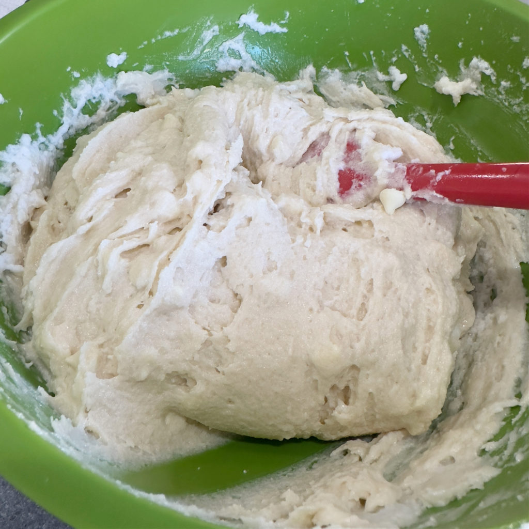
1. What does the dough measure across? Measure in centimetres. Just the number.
18.8
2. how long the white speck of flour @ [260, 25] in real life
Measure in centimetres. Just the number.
2.5
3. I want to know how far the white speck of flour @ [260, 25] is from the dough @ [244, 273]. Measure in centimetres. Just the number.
13.8
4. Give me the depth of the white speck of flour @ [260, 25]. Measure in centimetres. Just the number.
36.4
